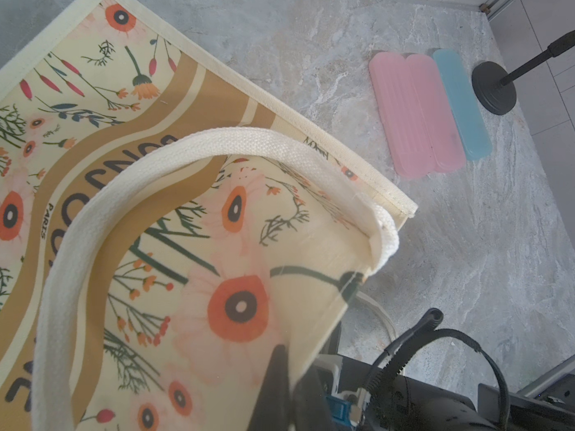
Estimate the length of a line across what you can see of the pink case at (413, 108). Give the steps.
True size ≈ 21.0 cm
Edges: (398, 54), (432, 171)
Apparent size = √((432 - 398)² + (171 - 54)²) = 122 px
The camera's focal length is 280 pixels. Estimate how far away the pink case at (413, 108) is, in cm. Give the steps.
Depth = focal length × true size / apparent size = 280 × 21.0 / 122 = 48.2 cm
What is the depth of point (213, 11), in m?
0.411
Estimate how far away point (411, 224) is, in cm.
44.7
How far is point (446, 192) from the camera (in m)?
0.492
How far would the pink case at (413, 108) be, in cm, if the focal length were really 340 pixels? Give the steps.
Depth = focal length × true size / apparent size = 340 × 21.0 / 122 = 58.5 cm
